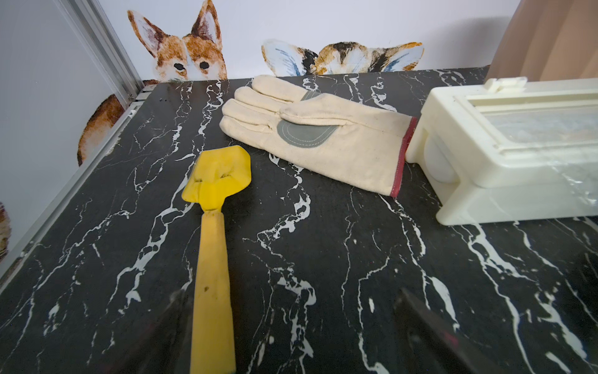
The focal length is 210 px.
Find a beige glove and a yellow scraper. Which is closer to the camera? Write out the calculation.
Beige glove: at (323, 139), depth ≈ 25.3 cm
Yellow scraper: at (213, 259), depth ≈ 14.6 cm
Comparison: 14.6 < 25.3
Closer to the camera: yellow scraper
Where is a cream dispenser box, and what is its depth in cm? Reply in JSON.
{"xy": [518, 146], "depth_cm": 13.3}
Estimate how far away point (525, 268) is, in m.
0.162
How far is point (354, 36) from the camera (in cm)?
36.2
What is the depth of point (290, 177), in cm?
22.8
